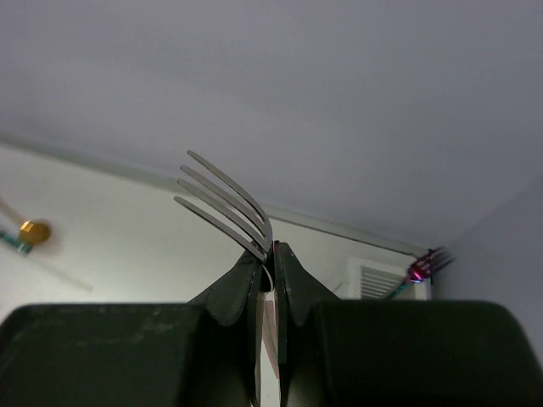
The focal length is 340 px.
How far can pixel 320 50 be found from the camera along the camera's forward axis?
0.373 m

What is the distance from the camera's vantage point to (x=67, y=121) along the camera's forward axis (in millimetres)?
551

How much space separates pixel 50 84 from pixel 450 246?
0.712 meters

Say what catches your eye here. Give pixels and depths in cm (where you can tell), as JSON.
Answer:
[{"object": "white holder", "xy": [366, 280], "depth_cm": 45.9}, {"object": "silver fork", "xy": [227, 200]}]

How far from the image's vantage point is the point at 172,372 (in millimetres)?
33

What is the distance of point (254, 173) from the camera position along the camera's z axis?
56.8cm

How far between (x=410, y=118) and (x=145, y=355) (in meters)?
0.450

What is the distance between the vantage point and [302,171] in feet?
1.776

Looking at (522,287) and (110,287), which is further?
(110,287)

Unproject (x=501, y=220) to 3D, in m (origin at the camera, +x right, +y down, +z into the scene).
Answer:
(0.349, 0.028, 0.497)

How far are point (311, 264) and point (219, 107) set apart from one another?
297mm

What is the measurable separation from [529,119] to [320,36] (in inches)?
10.53

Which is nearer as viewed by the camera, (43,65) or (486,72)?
(486,72)

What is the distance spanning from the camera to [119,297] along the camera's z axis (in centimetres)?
48.8

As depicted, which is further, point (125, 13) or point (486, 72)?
point (125, 13)

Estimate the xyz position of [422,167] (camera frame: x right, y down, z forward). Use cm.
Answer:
(22.3, -5.0, 48.3)

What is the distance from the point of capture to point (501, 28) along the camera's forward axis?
12.61 inches

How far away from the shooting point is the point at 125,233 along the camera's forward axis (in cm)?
54.4
